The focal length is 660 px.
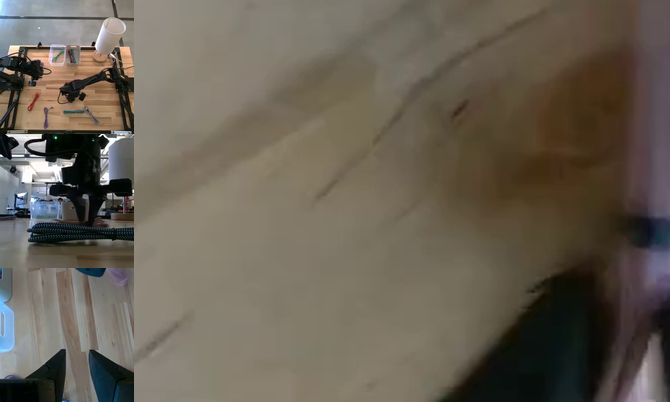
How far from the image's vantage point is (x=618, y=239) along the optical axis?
3.36 inches

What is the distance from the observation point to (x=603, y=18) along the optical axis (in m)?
0.075

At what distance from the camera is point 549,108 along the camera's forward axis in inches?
3.16

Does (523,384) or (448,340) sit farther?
(448,340)

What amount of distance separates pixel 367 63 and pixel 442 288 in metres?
0.032

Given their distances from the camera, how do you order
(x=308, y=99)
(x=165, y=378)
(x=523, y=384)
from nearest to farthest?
(x=523, y=384)
(x=308, y=99)
(x=165, y=378)

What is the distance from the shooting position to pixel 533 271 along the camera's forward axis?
8.9 centimetres

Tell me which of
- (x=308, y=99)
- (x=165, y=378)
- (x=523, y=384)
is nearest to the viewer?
(x=523, y=384)

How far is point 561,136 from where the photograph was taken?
0.081 metres

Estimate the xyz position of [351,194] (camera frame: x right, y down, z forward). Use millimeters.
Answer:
(-6, -1, 91)

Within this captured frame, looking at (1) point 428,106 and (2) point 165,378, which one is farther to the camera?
(2) point 165,378

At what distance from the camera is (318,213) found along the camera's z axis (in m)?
0.093

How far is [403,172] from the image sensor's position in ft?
0.289

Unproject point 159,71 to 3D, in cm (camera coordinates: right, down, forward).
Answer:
(-2.9, -1.6, 8.9)

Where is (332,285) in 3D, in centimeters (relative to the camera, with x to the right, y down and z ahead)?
(-0.9, 1.2, 9.7)

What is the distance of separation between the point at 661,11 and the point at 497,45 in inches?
0.80

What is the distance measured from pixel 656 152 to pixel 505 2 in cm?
2.7

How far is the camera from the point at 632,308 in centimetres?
8.9

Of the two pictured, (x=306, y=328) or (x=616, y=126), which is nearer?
(x=616, y=126)

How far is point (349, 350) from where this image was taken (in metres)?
0.101

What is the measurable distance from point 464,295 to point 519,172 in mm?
21

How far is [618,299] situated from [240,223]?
5.3 centimetres
